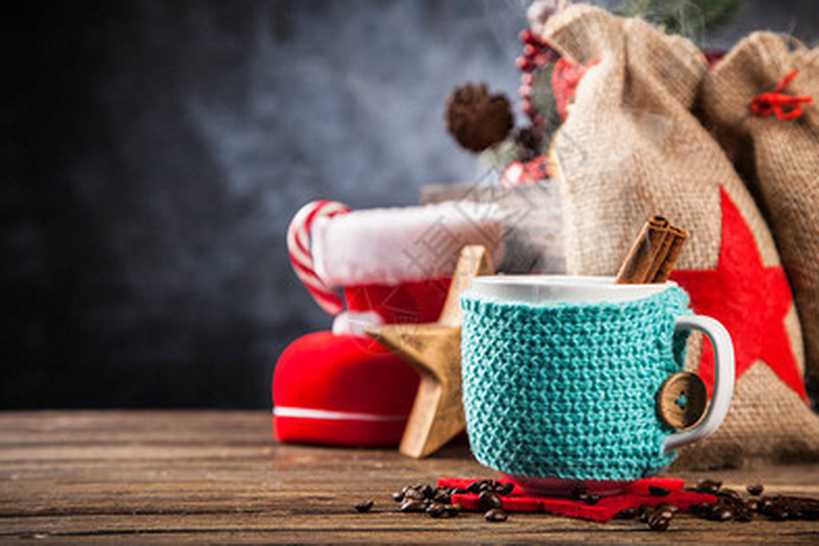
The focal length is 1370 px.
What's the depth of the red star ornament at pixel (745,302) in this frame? 26.8 in
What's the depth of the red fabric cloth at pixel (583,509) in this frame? 22.4 in
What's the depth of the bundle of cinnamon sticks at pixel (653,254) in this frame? 23.4 in
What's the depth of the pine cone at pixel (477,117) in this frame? 32.9 in
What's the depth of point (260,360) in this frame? 42.5 in
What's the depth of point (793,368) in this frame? 27.2 in
